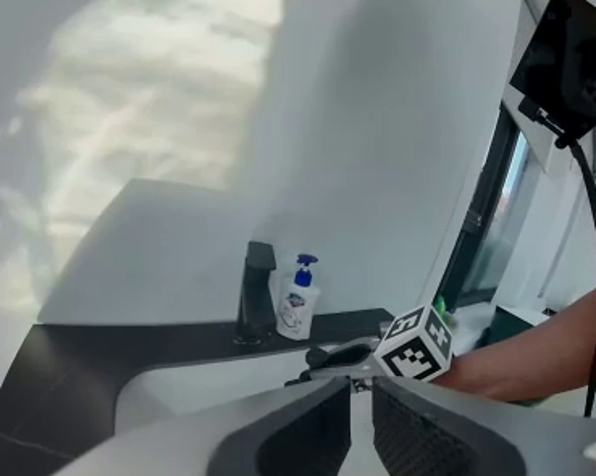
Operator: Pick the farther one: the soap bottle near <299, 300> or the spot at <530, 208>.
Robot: The spot at <530, 208>.
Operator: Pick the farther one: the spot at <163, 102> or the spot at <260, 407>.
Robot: The spot at <163, 102>.
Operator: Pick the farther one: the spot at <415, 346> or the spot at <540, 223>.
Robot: The spot at <540, 223>.
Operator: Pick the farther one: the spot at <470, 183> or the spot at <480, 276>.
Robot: The spot at <480, 276>.
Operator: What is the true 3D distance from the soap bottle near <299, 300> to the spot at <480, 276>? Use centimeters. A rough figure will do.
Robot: 175 centimeters.
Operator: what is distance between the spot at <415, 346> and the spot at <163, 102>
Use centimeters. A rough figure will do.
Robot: 48 centimeters.
